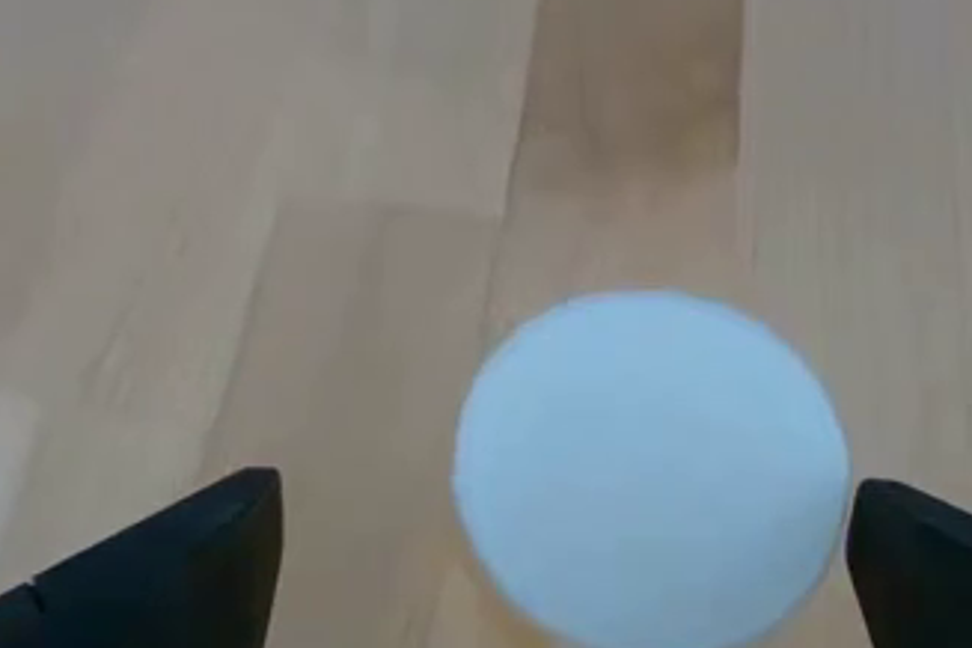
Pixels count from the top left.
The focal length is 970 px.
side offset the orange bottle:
Right by 1 cm.
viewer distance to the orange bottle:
11 cm.
